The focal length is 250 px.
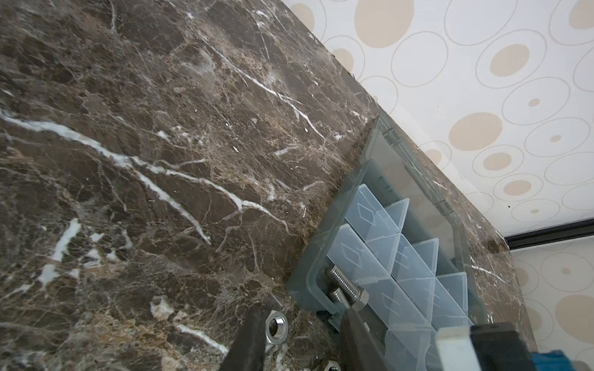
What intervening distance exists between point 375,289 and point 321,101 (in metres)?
0.274

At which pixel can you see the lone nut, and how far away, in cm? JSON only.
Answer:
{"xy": [276, 325], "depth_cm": 22.7}

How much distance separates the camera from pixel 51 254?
158 millimetres

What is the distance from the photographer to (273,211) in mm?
270

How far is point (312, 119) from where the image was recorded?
372 millimetres

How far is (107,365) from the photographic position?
0.155 meters

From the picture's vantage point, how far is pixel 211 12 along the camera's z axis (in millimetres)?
324

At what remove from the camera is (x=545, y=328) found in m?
0.639

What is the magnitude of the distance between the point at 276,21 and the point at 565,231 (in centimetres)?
91.7

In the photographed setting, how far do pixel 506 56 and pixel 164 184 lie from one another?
604mm

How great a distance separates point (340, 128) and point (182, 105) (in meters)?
0.246

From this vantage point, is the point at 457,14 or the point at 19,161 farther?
the point at 457,14

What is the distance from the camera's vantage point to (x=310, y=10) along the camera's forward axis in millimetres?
482

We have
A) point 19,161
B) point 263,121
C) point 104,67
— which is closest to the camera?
point 19,161

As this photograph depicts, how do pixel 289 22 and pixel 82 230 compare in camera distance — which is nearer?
pixel 82 230

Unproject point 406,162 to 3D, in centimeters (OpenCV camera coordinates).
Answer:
(22.7, -4.5, 51.0)

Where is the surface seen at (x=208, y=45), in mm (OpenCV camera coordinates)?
(-105, -157, 301)

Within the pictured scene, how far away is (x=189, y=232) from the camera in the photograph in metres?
0.211
